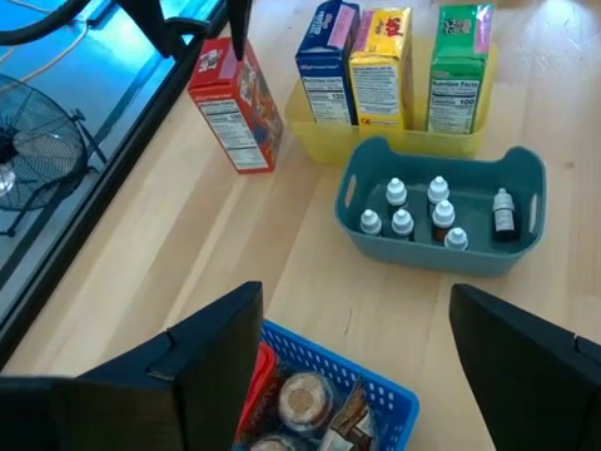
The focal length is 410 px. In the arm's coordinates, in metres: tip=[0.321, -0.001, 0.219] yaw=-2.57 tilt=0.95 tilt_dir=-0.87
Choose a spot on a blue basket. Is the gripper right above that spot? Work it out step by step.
Blue basket: pixel (393, 401)
Where the gripper would land: (388, 422)
Offset right in the picture ≈ 0.006 m
Offset up in the picture ≈ 0.008 m
Picture right, in the arm's axes = (cos(yaw), sin(yaw)) = (cos(-2.57), sin(-2.57)) = (-0.841, -0.541)
Picture up, in the arm's axes = (-sin(yaw), cos(yaw)) = (0.541, -0.841)
Move = offset right × picture right + offset up × picture up = 0.006 × (-0.841, -0.541) + 0.008 × (0.541, -0.841) = (-0.001, -0.010) m
New position = tip + move = (0.321, -0.001) + (-0.001, -0.010) = (0.320, -0.011) m
Length of the move = √((-0.001)² + (-0.010)²) = 0.010 m
Lined up (within 0.02 m)? 0.010 < 0.02, so yes
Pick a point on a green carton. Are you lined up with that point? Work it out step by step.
Green carton: pixel (466, 19)
Where the gripper would land: (388, 422)
Offset right in the picture ≈ 0.092 m
Offset up in the picture ≈ 0.264 m
Picture right, in the arm's axes = (cos(yaw), sin(yaw)) = (cos(-2.57), sin(-2.57)) = (-0.841, -0.541)
Picture up, in the arm's axes = (-sin(yaw), cos(yaw)) = (0.541, -0.841)
Move = offset right × picture right + offset up × picture up = 0.092 × (-0.841, -0.541) + 0.264 × (0.541, -0.841) = (0.065, -0.272) m
New position = tip + move = (0.321, -0.001) + (0.065, -0.272) = (0.386, -0.273) m
Length of the move = √(0.065² + (-0.272)²) = 0.280 m
Lined up (within 0.02 m)? 0.280 ≥ 0.02, so no
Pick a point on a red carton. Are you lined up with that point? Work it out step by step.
Red carton: pixel (229, 92)
Where the gripper would land: (388, 422)
Offset right in the picture ≈ -0.108 m
Offset up in the picture ≈ 0.249 m
Picture right, in the arm's axes = (cos(yaw), sin(yaw)) = (cos(-2.57), sin(-2.57)) = (-0.841, -0.541)
Picture up, in the arm's axes = (-sin(yaw), cos(yaw)) = (0.541, -0.841)
Move = offset right × picture right + offset up × picture up = -0.108 × (-0.841, -0.541) + 0.249 × (0.541, -0.841) = (0.226, -0.151) m
New position = tip + move = (0.321, -0.001) + (0.226, -0.151) = (0.547, -0.152) m
Length of the move = √(0.226² + (-0.151)²) = 0.272 m
Lined up (within 0.02 m)? 0.272 ≥ 0.02, so no
